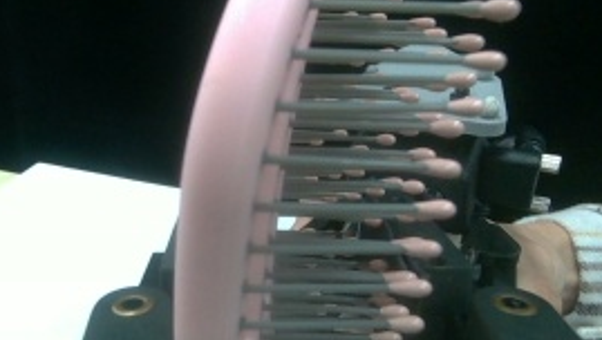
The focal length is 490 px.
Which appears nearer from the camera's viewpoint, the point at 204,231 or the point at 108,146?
the point at 204,231

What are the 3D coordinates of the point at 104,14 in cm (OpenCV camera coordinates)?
(-48.6, -38.4, 116.4)

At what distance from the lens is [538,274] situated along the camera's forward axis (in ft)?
0.826

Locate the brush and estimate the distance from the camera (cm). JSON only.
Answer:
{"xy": [233, 206], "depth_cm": 5.7}

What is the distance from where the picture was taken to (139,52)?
3.856 ft

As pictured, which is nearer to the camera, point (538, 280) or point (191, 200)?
point (191, 200)

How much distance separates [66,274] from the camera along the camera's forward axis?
0.382 m

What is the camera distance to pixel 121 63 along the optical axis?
1200mm

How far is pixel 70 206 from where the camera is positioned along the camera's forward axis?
0.474 m

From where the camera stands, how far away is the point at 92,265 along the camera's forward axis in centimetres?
39.7

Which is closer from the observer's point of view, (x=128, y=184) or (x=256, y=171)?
(x=256, y=171)

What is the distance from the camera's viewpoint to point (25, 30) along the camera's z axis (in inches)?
48.83

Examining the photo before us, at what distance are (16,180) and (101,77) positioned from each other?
78.9cm

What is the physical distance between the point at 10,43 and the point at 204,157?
1.487m

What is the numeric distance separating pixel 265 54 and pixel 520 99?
39.96 inches

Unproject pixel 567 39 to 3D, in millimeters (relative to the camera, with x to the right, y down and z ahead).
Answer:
(466, -230, 923)

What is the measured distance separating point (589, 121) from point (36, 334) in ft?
3.223

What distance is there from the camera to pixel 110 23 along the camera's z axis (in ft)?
3.831
